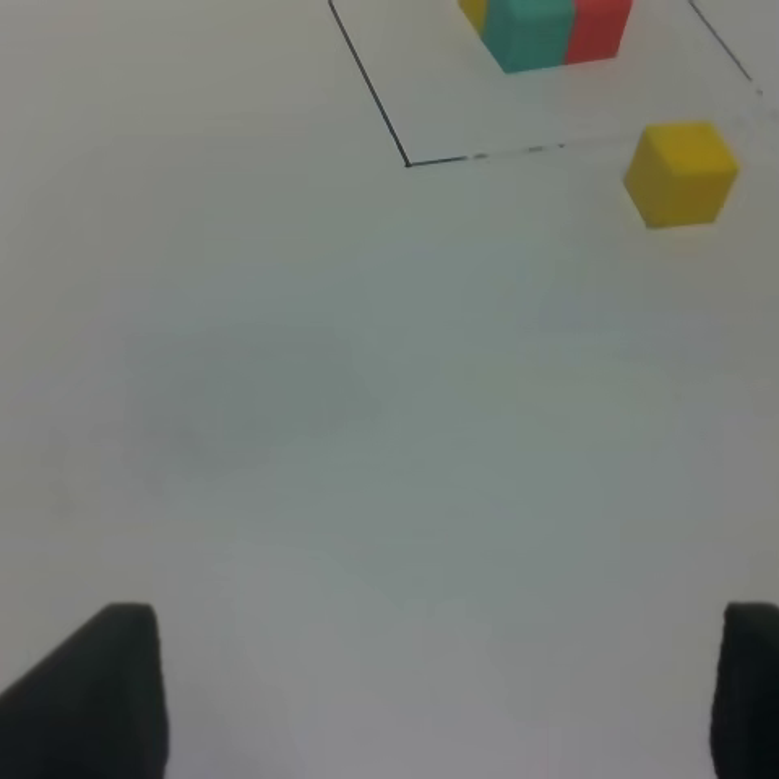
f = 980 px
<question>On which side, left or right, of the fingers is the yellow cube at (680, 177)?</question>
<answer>Right for the yellow cube at (680, 177).</answer>
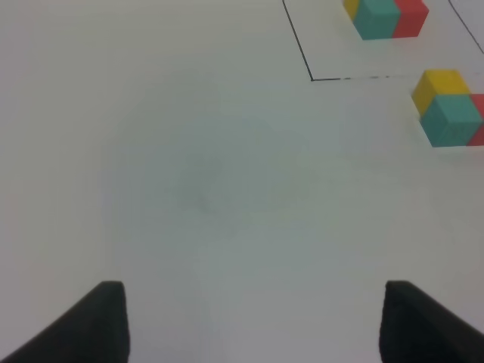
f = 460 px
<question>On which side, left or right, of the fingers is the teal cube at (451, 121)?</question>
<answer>Right for the teal cube at (451, 121).</answer>
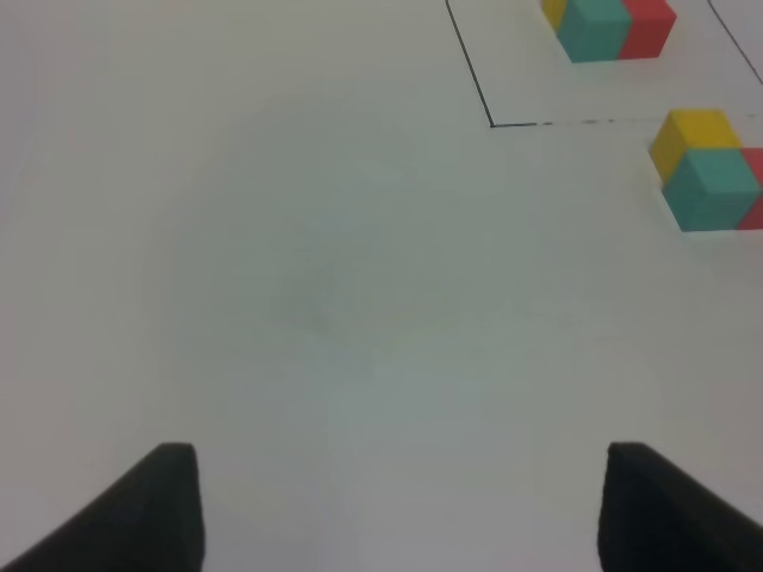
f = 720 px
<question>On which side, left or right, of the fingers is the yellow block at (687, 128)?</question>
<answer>Right for the yellow block at (687, 128).</answer>
